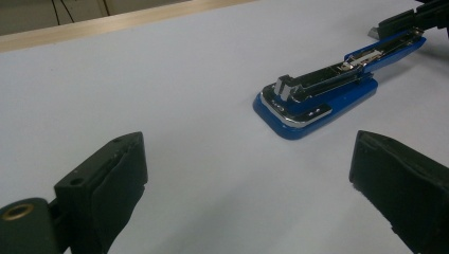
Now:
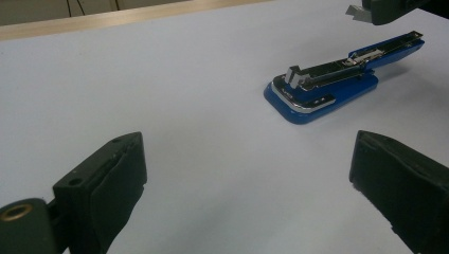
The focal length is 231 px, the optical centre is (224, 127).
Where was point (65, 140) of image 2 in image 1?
[28, 173]
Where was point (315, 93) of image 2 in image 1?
[308, 104]
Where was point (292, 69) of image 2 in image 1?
[282, 79]
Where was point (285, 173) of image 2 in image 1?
[277, 199]
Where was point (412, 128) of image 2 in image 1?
[418, 137]
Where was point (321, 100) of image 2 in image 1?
[316, 111]
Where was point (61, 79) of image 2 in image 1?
[30, 101]
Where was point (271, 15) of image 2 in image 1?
[261, 16]
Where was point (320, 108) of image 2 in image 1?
[315, 120]
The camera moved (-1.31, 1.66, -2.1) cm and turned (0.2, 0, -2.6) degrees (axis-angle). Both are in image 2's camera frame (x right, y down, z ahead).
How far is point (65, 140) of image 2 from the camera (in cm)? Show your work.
Same point in image 1: (28, 173)
Lens distortion: small
With the camera's turn undone = (28, 173) rotated by (-0.2, 0, 2.6) degrees = (26, 165)
Disparity in x = 26 − 65 = -39 px
Pixels from centre = 26 − 224 = -198 px
Depth = (focal length × move right − pixels from centre × move ahead) / disparity = (231 × (-1.31) − (-198) × (-2.1)) / (-39) = (-302.61 − 415.8) / (-39) = -718.41 / (-39) = 18.4 cm
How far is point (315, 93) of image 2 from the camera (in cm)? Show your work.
Same point in image 1: (308, 104)
Lens distortion: small
With the camera's turn undone = (308, 104) rotated by (-0.2, 0, 2.6) degrees = (309, 109)
Disparity in y = 109 − 93 = 16 px
Pixels from centre = 109 − 127 = -18 px
Depth = (focal length × move down − pixels from centre × move ahead) / disparity = (231 × 1.66 − (-18) × (-2.1)) / 16 = (383.46 − 37.8) / 16 = 345.66 / 16 = 21.6 cm
